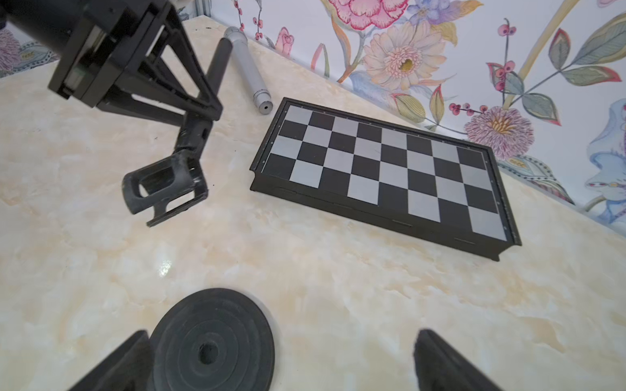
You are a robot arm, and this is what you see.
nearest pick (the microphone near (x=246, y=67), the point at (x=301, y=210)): the point at (x=301, y=210)
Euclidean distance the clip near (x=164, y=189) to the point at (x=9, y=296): 24.1 centimetres
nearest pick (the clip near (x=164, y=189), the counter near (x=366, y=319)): the clip
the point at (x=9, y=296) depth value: 23.6 centimetres
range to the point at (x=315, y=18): 53.3 centimetres
